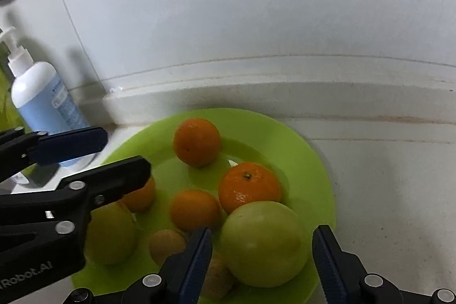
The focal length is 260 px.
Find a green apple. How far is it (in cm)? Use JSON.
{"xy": [263, 243], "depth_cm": 12.1}
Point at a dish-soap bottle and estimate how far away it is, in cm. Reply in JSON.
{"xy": [53, 117], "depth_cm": 19.5}
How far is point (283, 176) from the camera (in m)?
0.19
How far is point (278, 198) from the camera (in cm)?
16.7
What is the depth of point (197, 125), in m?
0.20
